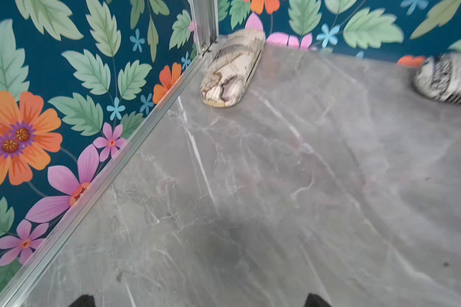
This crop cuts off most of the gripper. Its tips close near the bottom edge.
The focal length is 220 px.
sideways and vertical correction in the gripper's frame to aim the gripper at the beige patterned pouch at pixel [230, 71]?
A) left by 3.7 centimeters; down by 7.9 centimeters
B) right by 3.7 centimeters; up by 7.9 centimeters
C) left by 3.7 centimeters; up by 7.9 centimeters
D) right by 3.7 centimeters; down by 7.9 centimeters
B) right by 3.7 centimeters; up by 7.9 centimeters
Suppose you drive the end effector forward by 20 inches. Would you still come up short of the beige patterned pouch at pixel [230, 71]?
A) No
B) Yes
A) No
